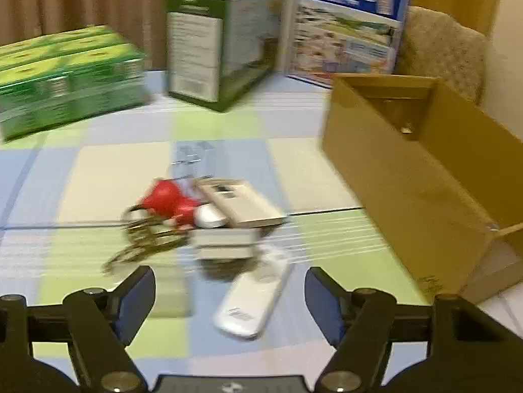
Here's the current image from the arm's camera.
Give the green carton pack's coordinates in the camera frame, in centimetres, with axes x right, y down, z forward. -26.3, -15.7, 54.2
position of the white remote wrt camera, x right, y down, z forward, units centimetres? 2.1, 11.1, 34.2
